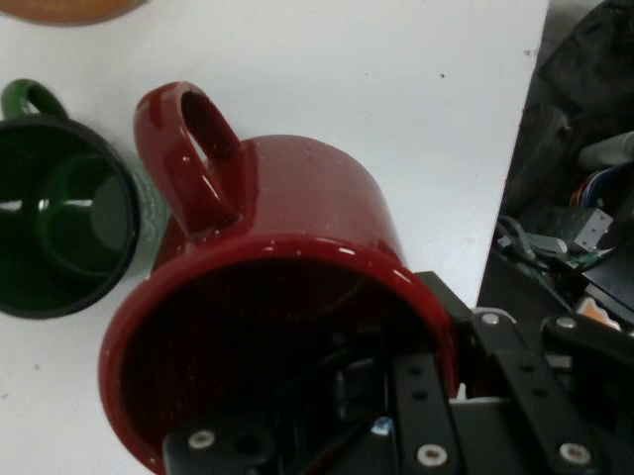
distance from point [365, 54] to the dark green mug at [64, 229] (cm) ... 19.4
depth reading for the dark green mug at [64, 229] (cm) ... 33.5
point [65, 16] → point [539, 182] length (cm) ... 62.3
camera depth of point [19, 106] (cm) ... 30.0
dist point [19, 106] to point [136, 47] (cm) ... 7.4
greater camera distance (point [539, 182], point [440, 87]) ... point [539, 182]
point [136, 47] depth (from camera) (cm) ... 34.0
point [65, 16] depth (cm) ... 33.0
